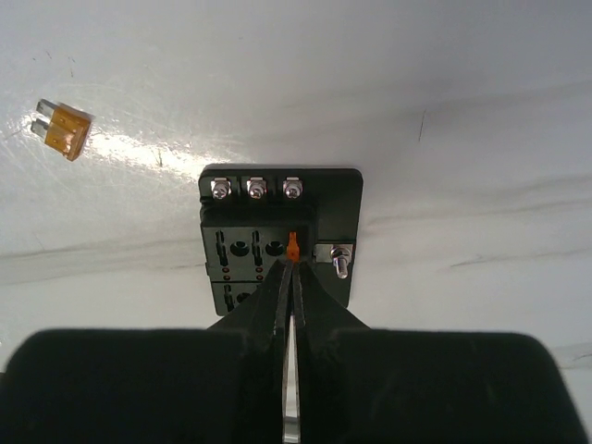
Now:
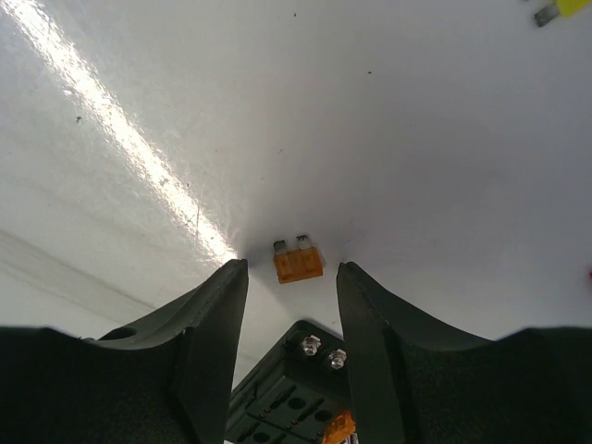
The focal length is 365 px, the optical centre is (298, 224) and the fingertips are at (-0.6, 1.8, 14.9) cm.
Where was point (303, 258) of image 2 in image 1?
[61, 124]
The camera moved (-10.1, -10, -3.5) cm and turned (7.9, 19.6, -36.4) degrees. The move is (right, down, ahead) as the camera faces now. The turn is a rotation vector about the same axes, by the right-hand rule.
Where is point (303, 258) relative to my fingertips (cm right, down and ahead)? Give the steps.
In image 1: (61, 124)
Lens distortion: small
Corrected for the turn = (61, 124) rotated by (-7.9, -19.6, 36.4) degrees = (-8, -37)
Disparity in x = -8 - 303 = -311 px
Pixels from centre = -8 - 298 = -306 px
Depth = (focal length * move right - pixels from centre * move ahead) / disparity = (365 * (-10.1) - (-306) * (-3.5)) / (-311) = (-3686.5 - 1071) / (-311) = -4757.5 / (-311) = 15.3 cm
Right of the camera = (x - centre x) * depth / focal length = (303 - 298) * 15.3 / 365 = 0.2 cm
Down from the camera = (y - centre y) * depth / focal length = (258 - 224) * 15.3 / 365 = 1.4 cm
From the fingertips = (right, down, depth) - fingertips = (0.2, 1.4, 15.3) - (-0.6, 1.8, 14.9) = (0.8, -0.4, 0.4) cm
Between the fingers? maybe
